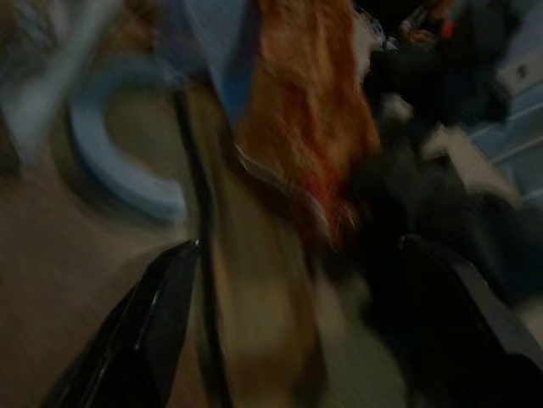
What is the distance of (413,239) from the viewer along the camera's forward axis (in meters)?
0.101

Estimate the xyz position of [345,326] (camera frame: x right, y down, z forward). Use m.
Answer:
(0.029, 0.048, 0.134)

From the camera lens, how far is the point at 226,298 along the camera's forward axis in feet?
0.355

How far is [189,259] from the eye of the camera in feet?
0.346

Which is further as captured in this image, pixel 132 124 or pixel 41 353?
pixel 132 124

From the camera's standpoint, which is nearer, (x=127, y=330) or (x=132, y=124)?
(x=127, y=330)

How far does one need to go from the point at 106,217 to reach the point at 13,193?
0.074 feet

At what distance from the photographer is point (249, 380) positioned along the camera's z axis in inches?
3.91

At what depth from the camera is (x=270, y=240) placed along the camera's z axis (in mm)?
130

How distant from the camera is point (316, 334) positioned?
0.124m

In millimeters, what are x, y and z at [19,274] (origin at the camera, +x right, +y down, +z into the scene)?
(-60, 17, 82)

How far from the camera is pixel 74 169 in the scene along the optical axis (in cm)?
10.0

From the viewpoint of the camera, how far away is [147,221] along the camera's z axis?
0.351ft

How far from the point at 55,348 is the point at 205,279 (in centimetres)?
4.3

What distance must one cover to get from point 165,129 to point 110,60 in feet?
0.094

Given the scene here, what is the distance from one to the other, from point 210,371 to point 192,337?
0.010 metres

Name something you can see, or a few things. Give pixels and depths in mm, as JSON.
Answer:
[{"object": "orange wrapper", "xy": [305, 111], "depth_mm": 144}]
